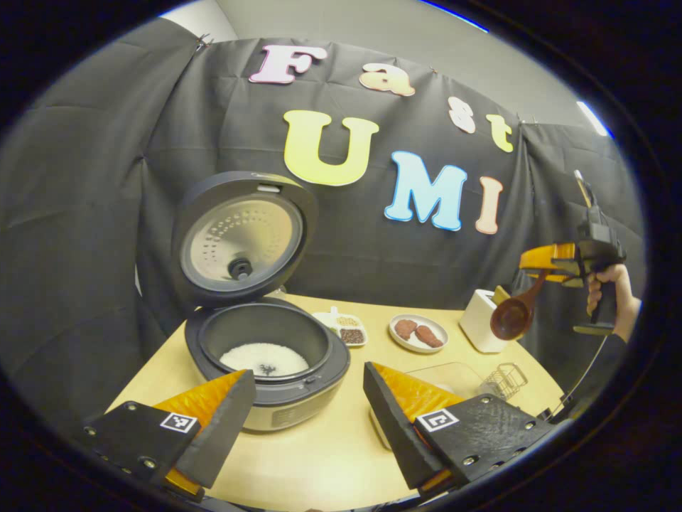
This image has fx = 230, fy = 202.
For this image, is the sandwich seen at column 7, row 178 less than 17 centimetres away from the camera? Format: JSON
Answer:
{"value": null}
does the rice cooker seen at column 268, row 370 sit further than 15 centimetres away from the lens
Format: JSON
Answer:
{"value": true}
